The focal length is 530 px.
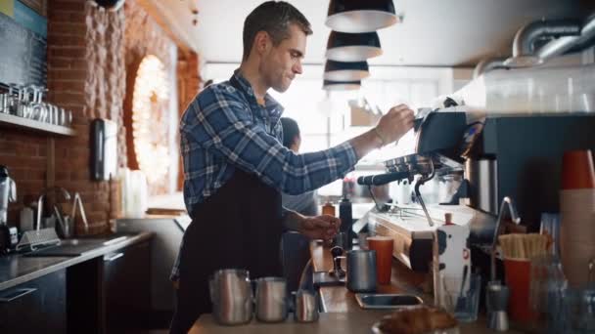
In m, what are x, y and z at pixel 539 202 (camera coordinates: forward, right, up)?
(1.62, 0.74, -0.11)

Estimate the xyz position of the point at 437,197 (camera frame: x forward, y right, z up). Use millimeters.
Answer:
(2350, 623, -137)

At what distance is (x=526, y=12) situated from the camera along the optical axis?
6.04m

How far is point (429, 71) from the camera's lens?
8664mm

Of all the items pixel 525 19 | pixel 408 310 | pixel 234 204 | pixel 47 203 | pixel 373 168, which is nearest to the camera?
pixel 408 310

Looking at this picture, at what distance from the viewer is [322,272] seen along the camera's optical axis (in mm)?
1965

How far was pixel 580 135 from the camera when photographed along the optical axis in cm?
165

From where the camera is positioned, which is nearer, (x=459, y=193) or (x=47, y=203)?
(x=459, y=193)

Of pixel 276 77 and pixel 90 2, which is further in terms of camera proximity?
pixel 90 2

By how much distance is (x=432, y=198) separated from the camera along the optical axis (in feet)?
8.01

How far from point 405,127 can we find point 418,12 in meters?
4.65

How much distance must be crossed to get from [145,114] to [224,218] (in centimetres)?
386

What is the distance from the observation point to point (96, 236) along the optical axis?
3.71 meters

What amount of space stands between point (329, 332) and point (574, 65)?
1.27 meters

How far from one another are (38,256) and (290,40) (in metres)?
1.85

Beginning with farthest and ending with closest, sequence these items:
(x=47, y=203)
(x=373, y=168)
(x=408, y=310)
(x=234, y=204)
(x=373, y=168)
(x=47, y=203)
(x=234, y=204)
(x=408, y=310)

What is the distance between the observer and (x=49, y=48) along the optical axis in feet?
11.7

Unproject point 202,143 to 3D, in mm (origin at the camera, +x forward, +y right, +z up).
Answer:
(1585, -285, 72)

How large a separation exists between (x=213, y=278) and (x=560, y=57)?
8251mm

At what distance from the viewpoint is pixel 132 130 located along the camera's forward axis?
4.77 meters

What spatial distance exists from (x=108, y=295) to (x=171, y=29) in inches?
143

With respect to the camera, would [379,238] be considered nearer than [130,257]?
Yes

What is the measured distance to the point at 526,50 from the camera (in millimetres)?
5953
